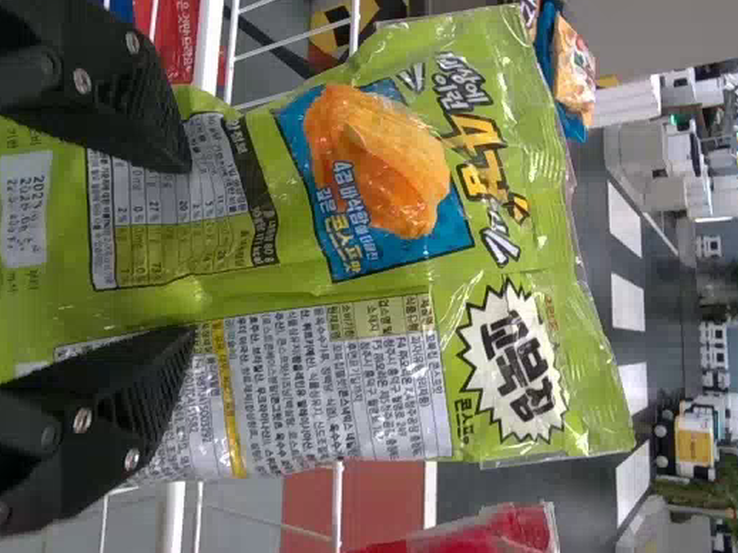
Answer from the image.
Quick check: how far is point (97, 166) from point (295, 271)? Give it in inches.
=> 2.4 in
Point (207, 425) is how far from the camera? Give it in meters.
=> 0.147 m
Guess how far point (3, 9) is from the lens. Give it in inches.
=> 4.0 in
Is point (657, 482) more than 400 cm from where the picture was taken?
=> yep
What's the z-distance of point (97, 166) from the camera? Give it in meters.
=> 0.150 m
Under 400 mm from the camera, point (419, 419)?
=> yep
